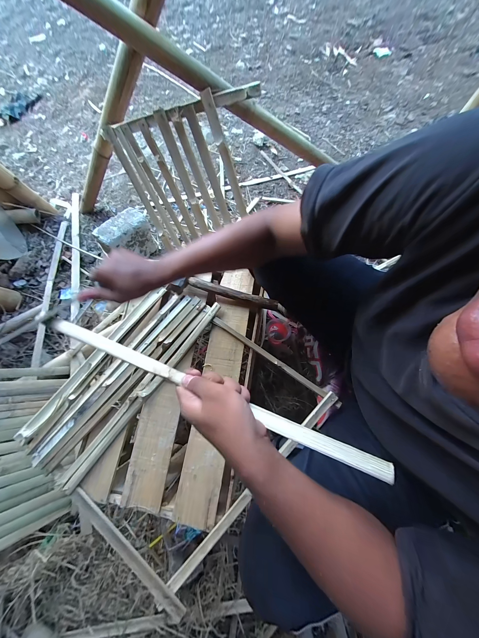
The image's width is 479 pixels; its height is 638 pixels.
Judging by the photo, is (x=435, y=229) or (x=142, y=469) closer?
(x=435, y=229)

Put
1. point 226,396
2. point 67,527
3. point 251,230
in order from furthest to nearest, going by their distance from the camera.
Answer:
1. point 67,527
2. point 251,230
3. point 226,396

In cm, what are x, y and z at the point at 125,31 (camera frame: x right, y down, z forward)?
(-24.0, -60.5, 43.2)

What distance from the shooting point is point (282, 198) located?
104.0 cm

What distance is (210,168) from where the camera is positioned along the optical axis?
0.658m

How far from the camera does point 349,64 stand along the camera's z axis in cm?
120.1

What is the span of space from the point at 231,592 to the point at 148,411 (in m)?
0.639

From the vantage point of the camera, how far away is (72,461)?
46.9 cm

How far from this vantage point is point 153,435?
0.479 m

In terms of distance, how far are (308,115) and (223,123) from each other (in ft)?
1.569

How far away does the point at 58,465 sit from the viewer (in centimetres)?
46.6

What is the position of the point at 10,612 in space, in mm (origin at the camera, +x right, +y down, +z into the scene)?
(-669, 860, 602)

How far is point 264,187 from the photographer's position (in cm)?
105.8

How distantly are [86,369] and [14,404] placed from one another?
375 millimetres

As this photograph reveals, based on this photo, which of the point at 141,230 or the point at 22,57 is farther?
the point at 22,57

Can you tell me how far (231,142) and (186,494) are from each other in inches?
60.20

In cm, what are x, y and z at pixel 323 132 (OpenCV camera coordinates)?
(45.8, -101.5, 112.0)

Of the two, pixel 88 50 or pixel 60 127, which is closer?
pixel 60 127

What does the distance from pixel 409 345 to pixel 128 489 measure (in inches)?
23.64

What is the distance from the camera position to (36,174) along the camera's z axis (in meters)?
1.164

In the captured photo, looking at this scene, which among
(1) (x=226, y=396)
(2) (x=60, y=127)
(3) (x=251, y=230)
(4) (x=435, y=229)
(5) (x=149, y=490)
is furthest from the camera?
(2) (x=60, y=127)

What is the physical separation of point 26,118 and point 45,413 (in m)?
1.856

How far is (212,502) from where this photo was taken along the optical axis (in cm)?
43.3
